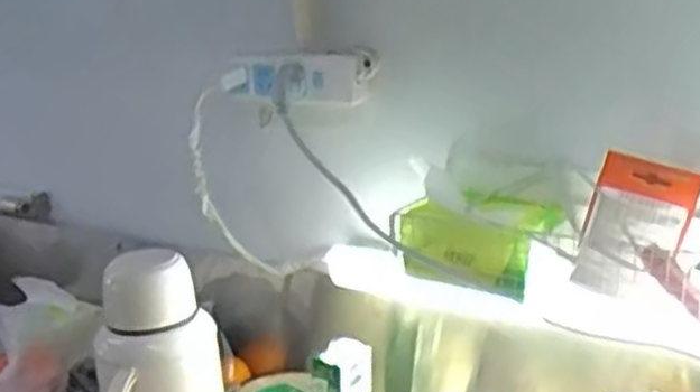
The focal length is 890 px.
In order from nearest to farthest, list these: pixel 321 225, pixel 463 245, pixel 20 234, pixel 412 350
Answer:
pixel 463 245, pixel 412 350, pixel 321 225, pixel 20 234

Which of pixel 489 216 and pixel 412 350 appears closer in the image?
pixel 489 216

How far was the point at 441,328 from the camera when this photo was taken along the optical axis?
103.2 cm

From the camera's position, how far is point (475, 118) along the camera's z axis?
89.0 cm

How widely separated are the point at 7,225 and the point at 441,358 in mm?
909

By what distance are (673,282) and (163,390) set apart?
0.517m

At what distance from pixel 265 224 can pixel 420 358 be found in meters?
0.271

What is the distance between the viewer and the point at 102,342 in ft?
3.011

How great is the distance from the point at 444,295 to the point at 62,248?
65.3 centimetres

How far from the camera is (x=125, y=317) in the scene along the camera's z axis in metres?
0.906

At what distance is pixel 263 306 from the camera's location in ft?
4.352

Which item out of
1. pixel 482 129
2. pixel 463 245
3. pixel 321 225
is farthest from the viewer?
pixel 321 225

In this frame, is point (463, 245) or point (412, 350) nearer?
point (463, 245)

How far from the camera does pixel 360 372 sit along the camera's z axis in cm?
92.5

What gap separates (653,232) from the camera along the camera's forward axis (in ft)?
2.420

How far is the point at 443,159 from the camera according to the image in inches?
35.67

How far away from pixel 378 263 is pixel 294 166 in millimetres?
211

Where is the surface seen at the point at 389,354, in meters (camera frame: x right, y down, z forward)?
(0.047, 0.187, 1.055)

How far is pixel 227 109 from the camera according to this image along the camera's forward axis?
3.303ft

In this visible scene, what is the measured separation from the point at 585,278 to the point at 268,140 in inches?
18.95

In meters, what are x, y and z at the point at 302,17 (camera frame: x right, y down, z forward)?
(-0.050, -0.189, 0.945)

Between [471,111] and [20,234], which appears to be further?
[20,234]

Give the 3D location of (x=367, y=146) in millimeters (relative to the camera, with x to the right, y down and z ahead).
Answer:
(18, -52, 934)
